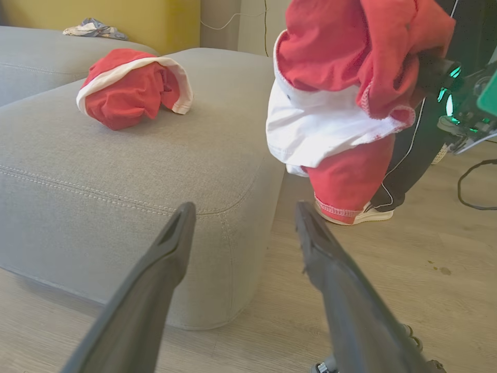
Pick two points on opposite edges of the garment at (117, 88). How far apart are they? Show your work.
True size ≈ 16.7 cm
Opposite edges: (76, 99), (185, 72)
Size in pixels = √((185 - 76)² + (99 - 72)²) = 112 px
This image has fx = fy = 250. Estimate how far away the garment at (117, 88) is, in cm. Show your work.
Distance from the camera = focal length × true size / size in pixels = 250 × 16.7 / 112 = 37.3 cm
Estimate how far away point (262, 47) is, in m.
1.46
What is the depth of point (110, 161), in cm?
34.6
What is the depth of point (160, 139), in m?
0.39
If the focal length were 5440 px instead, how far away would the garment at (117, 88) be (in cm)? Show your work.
Distance from the camera = focal length × true size / size in pixels = 5440 × 16.7 / 112 = 811.1 cm
